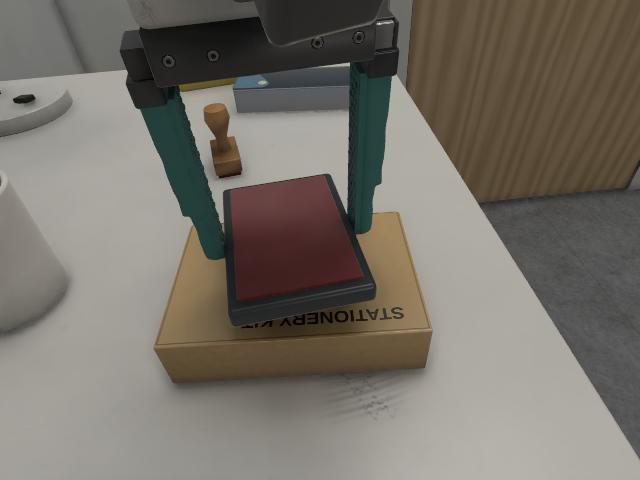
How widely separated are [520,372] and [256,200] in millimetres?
195

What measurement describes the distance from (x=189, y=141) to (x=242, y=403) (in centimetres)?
15.8

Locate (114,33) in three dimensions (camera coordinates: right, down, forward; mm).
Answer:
(-533, -535, 1077)

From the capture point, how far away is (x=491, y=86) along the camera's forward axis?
125.1 cm

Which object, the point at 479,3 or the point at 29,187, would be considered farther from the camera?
the point at 479,3

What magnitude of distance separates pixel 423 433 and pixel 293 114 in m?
0.424

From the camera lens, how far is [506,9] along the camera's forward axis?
1112 mm

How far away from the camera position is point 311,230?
23.8cm

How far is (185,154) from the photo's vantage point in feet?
0.600

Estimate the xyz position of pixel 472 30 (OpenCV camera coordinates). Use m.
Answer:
(0.418, -0.575, 1.140)

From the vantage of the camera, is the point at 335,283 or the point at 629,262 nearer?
the point at 335,283

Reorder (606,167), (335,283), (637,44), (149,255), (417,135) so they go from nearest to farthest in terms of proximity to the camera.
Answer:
(335,283) < (149,255) < (417,135) < (637,44) < (606,167)

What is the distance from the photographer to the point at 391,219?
1.015 ft

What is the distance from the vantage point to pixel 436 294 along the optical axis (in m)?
0.305

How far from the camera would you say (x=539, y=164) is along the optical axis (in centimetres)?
145.8

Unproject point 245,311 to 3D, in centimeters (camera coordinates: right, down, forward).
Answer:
(-3.6, 3.4, 20.0)

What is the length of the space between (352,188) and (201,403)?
0.158 meters

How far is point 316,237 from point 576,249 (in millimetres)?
1392

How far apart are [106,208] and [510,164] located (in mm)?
1376

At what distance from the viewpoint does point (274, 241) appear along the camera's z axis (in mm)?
232

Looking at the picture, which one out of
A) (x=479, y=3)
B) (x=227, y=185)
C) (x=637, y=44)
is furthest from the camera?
(x=637, y=44)

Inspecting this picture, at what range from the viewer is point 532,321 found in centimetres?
28.2

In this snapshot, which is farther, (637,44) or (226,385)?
(637,44)
